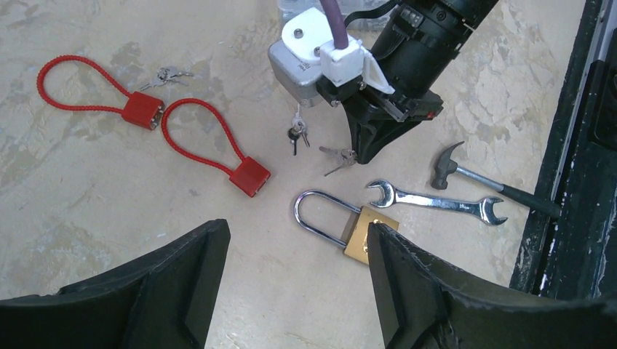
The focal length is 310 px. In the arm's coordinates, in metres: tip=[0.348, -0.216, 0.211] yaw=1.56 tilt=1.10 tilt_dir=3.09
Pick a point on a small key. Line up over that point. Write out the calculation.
Small key: pixel (292, 134)
Where the gripper would land: (289, 245)
Error right in the image ~ 0.000 m
Error up in the image ~ 0.124 m
Image right, in the arm's axes = (cos(yaw), sin(yaw)) = (cos(1.56), sin(1.56)) = (0.011, 1.000)
Image up, in the arm's axes = (-sin(yaw), cos(yaw)) = (-1.000, 0.011)
Move = error right * image right + error up * image up = 0.000 * (0.011, 1.000) + 0.124 * (-1.000, 0.011) = (-0.124, 0.001) m
Target = tip + move = (0.348, -0.216) + (-0.124, 0.001) = (0.224, -0.215) m
Distance to move = sqrt((-0.124)**2 + 0.001**2) = 0.124 m
Already lined up (within 0.02 m)? 0.124 >= 0.02, so no
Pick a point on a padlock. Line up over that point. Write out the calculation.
Padlock: pixel (354, 247)
Where the gripper would land: (289, 245)
Error right in the image ~ 0.068 m
Error up in the image ~ -0.003 m
Image right, in the arm's axes = (cos(yaw), sin(yaw)) = (cos(1.56), sin(1.56)) = (0.011, 1.000)
Image up, in the arm's axes = (-sin(yaw), cos(yaw)) = (-1.000, 0.011)
Move = error right * image right + error up * image up = 0.068 * (0.011, 1.000) + (-0.003) * (-1.000, 0.011) = (0.004, 0.068) m
Target = tip + move = (0.348, -0.216) + (0.004, 0.068) = (0.352, -0.148) m
Distance to move = sqrt(0.004**2 + 0.068**2) = 0.068 m
Already lined up (within 0.02 m)? 0.068 >= 0.02, so no
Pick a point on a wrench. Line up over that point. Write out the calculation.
Wrench: pixel (479, 209)
Where the gripper would land: (289, 245)
Error right in the image ~ 0.224 m
Error up in the image ~ 0.042 m
Image right, in the arm's axes = (cos(yaw), sin(yaw)) = (cos(1.56), sin(1.56)) = (0.011, 1.000)
Image up, in the arm's axes = (-sin(yaw), cos(yaw)) = (-1.000, 0.011)
Move = error right * image right + error up * image up = 0.224 * (0.011, 1.000) + 0.042 * (-1.000, 0.011) = (-0.040, 0.224) m
Target = tip + move = (0.348, -0.216) + (-0.040, 0.224) = (0.308, 0.008) m
Distance to move = sqrt((-0.040)**2 + 0.224**2) = 0.228 m
Already lined up (within 0.02 m)? 0.228 >= 0.02, so no
